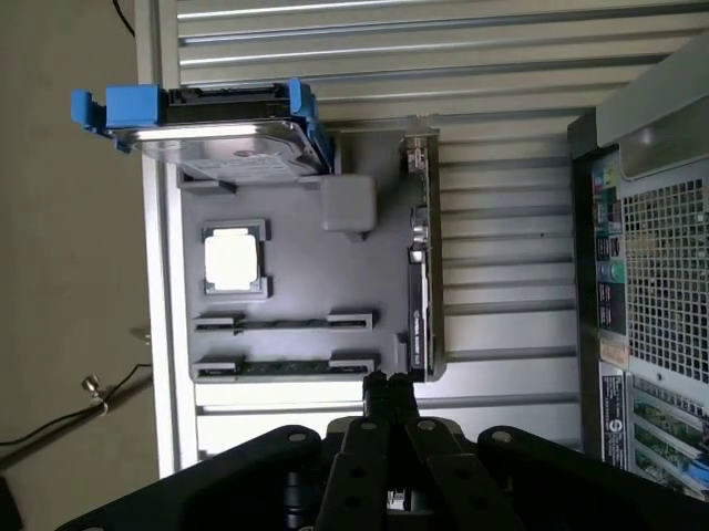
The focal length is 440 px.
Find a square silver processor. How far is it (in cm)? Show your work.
Position in the image: (233, 242)
Endpoints: (234, 222), (237, 299)
Size in the image = √((237 - 234)² + (299 - 222)²) = 77 px
True size ≈ 6.3 cm
Distance from the camera = focal length · true size / size in the image = 440 · 6.3 / 77 = 36.0 cm
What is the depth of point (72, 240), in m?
1.281
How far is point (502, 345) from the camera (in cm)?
36.4
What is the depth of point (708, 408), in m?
0.232
